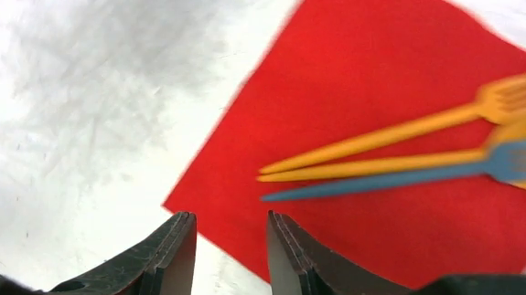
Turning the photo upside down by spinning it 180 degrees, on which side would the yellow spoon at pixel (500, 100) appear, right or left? Left.
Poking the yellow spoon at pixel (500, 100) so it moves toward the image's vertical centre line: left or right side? Right.
